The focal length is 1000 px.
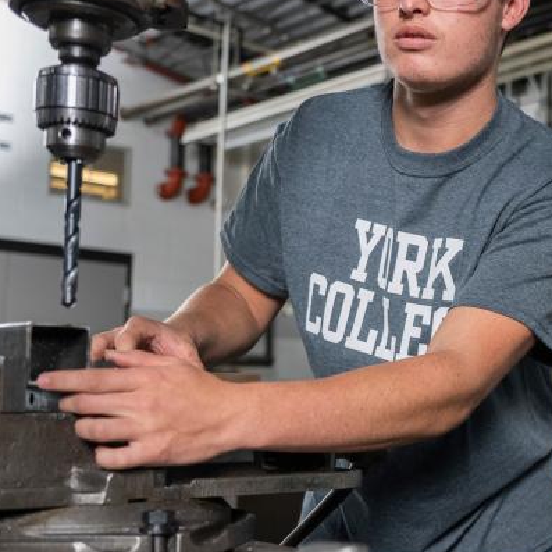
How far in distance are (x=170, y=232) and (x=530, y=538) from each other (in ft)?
18.0

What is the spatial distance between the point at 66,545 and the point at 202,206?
5.95m

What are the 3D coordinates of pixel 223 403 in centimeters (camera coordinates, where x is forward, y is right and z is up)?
(73, -4, -9)

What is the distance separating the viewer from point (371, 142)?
1.15m

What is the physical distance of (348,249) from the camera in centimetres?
111

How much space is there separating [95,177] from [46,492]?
218 inches

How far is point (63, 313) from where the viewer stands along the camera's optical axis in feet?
18.9

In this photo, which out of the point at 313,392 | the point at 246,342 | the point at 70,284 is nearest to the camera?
the point at 313,392

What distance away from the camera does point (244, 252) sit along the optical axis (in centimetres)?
128

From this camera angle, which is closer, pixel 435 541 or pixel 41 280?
pixel 435 541

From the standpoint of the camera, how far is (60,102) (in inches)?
32.2

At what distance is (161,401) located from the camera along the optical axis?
731 millimetres

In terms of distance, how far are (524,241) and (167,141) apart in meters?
5.69

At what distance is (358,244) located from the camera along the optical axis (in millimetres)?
1107

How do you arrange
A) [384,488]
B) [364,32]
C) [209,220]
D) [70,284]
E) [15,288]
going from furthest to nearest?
[209,220]
[15,288]
[364,32]
[384,488]
[70,284]

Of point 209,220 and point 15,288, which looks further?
point 209,220

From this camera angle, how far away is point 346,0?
5387mm

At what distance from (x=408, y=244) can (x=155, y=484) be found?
1.41ft

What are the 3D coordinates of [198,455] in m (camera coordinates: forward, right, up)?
(0.74, -0.06, -0.13)

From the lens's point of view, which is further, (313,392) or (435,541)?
(435,541)

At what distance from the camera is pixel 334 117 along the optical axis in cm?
120

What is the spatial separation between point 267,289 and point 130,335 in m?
0.32

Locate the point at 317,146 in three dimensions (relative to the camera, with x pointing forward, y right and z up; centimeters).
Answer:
(119, 5, 15)
